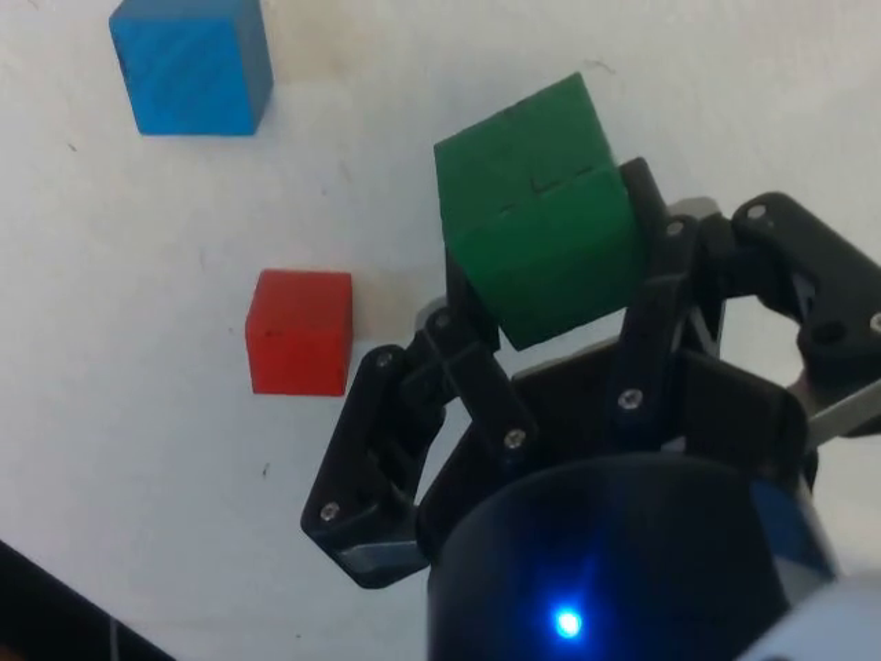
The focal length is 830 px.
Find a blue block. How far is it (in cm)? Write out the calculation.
Pixel: (194, 55)
Edge pixels: (121, 67), (270, 67)
Size in pixels = 270 - 121 = 149 px
True size ≈ 6.4 cm
Distance from the camera = focal length × true size / size in pixels = 830 × 6.4 / 149 = 35.7 cm
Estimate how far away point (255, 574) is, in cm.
65.0
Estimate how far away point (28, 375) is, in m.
0.515
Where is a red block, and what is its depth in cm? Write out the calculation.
Pixel: (298, 329)
Edge pixels: (299, 271), (299, 394)
Size in pixels = 394 - 271 = 123 px
True size ≈ 6.7 cm
Distance from the camera = focal length × true size / size in pixels = 830 × 6.7 / 123 = 45.2 cm
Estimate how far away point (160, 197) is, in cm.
43.1
